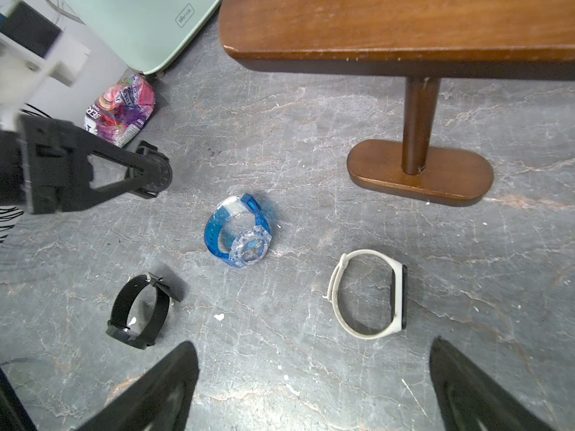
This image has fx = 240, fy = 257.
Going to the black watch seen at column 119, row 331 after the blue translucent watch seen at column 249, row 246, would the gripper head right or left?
Left.
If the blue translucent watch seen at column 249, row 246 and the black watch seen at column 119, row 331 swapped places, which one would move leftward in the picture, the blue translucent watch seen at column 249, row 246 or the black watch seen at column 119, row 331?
The blue translucent watch.
